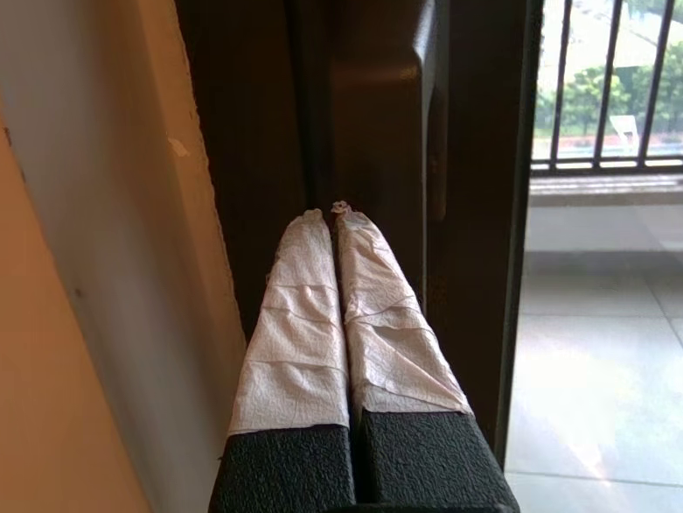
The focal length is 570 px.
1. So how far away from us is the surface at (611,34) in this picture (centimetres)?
Maybe 173cm.
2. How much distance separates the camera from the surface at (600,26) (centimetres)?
The camera is 172cm from the surface at (600,26).
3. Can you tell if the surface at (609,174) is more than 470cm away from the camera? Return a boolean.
false
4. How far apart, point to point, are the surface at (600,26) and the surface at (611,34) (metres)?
It's about 0.04m.
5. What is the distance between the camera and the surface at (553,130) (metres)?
I'd estimate 1.91m.
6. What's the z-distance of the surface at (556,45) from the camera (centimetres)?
It's about 175cm away.
